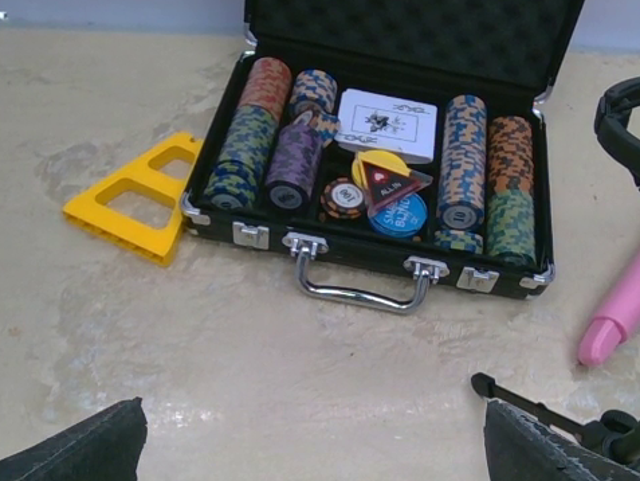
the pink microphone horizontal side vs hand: Right.
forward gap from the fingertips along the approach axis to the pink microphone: 214 millimeters.
